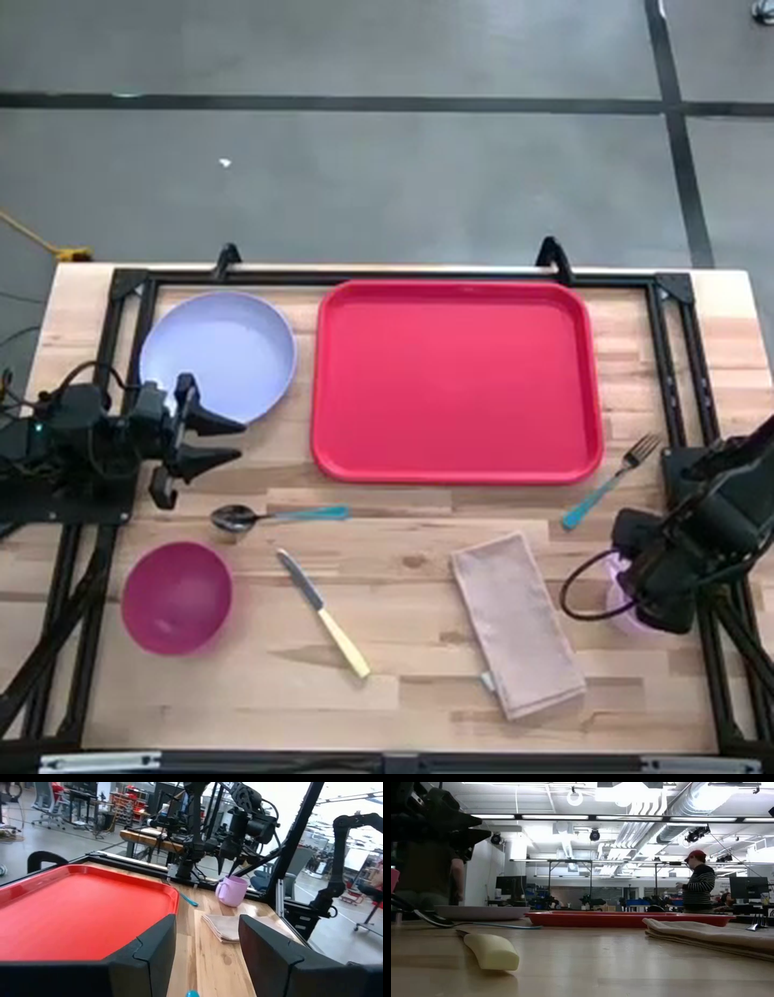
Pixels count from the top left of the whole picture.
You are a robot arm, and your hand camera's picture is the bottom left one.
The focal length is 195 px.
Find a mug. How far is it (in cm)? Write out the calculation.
Location: (231, 890)
Edge pixels: (225, 904), (236, 876)
Apparent size = sqrt((236 - 225)^2 + (904 - 876)^2) = 30 px
Actual size ≈ 10.6 cm
Depth = focal length * actual size / apparent size = 195 * 10.6 / 30 = 68.9 cm
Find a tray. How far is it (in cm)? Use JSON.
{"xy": [71, 913], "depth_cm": 39.7}
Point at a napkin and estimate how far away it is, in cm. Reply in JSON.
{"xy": [224, 927], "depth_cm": 50.0}
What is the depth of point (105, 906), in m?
0.46
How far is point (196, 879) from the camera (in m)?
0.77
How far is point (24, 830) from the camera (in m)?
3.75
